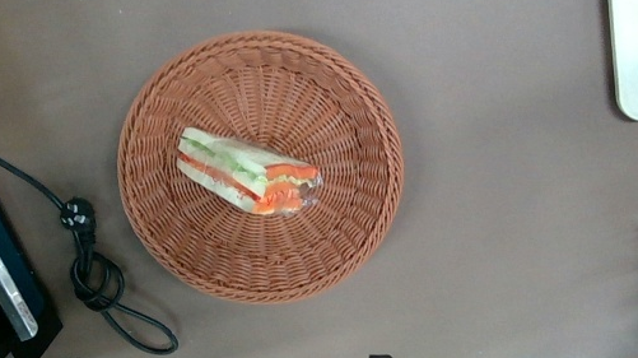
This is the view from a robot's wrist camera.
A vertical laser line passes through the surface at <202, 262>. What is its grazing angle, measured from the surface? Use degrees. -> approximately 33 deg
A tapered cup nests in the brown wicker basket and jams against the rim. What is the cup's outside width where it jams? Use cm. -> approximately 27 cm
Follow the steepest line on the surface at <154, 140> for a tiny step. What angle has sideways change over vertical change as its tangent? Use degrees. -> approximately 32 deg
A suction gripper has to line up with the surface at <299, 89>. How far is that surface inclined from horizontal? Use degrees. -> approximately 10 deg
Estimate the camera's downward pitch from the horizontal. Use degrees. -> approximately 72 deg
